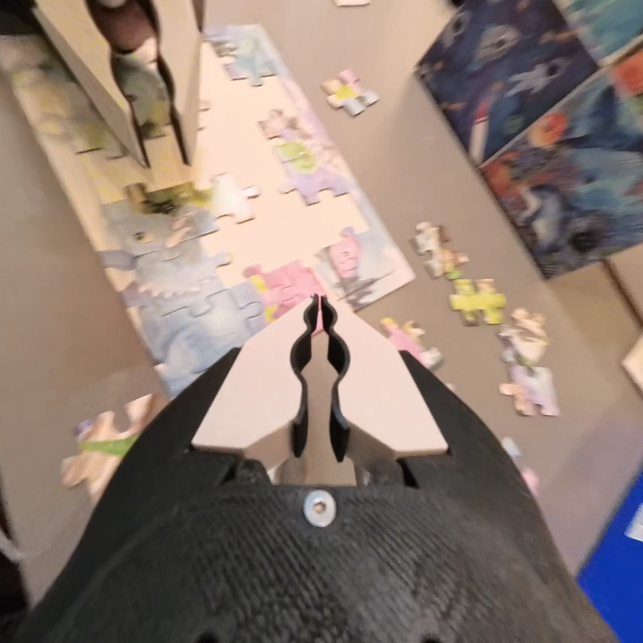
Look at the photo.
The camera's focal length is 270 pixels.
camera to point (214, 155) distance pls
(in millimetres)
223 mm
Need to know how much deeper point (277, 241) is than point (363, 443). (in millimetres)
152 mm
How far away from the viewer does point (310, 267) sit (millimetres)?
223 mm
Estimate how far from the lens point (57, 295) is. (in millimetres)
167 mm
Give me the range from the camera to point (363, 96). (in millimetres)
292 mm
